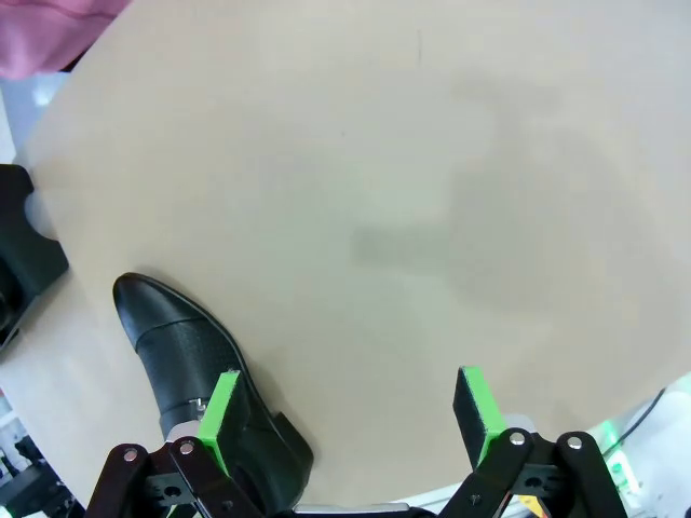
Operator: Pixel (82, 186) closer than pixel (468, 324)?
Robot: no
Operator: closer one? pixel (663, 189) / pixel (308, 478)
Robot: It's pixel (663, 189).
Operator: What's the depth of pixel (106, 35) in this frame (centimeters)? Round it.
Robot: That's 31cm.
Operator: Is pixel (401, 445) located more distant from the camera compared to pixel (642, 181)?
Robot: yes
Operator: How far does pixel (663, 189) sit from pixel (401, 445) (centimeters)? Round it.
Robot: Looks like 33cm.
Operator: Can you estimate how far pixel (468, 324) is from pixel (642, 181) (centimeters)? Round it.
Robot: Roughly 19cm.
